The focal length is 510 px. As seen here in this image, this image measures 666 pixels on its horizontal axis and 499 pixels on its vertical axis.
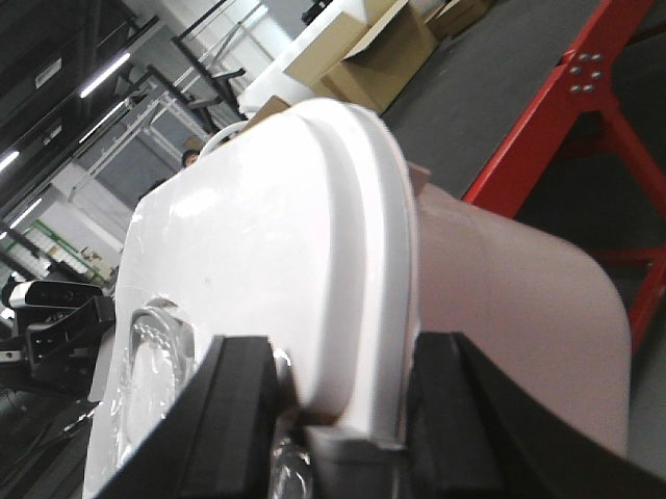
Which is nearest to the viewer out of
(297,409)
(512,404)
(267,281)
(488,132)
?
(512,404)

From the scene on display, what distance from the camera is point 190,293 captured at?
0.180 meters

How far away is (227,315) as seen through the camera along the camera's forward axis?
157 mm

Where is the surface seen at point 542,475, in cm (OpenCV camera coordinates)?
(2.7, 3.1, 6.7)

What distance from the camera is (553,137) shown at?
0.994 metres

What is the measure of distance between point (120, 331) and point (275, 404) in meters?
0.167

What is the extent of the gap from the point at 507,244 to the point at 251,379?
12.1cm

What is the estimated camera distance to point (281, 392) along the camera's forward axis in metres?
0.117

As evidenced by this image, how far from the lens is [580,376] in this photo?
192 mm

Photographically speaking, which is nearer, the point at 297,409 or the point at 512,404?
the point at 512,404

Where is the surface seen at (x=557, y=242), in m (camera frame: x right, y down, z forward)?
(0.095, 0.004, 0.220)

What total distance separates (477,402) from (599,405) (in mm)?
138

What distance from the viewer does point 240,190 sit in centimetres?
17.3

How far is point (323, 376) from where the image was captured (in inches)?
4.34

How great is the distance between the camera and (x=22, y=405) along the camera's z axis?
0.415 m

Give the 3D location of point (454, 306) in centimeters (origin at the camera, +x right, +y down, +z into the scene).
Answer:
(3.6, 2.1, 15.3)

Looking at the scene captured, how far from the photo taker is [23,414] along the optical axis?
416mm

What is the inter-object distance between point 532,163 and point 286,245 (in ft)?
3.039

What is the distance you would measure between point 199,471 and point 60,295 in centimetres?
39.8

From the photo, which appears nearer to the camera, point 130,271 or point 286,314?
point 286,314

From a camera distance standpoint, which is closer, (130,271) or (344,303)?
(344,303)

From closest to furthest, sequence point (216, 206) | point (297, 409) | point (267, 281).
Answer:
point (297, 409)
point (267, 281)
point (216, 206)

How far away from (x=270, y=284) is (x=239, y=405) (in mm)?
56
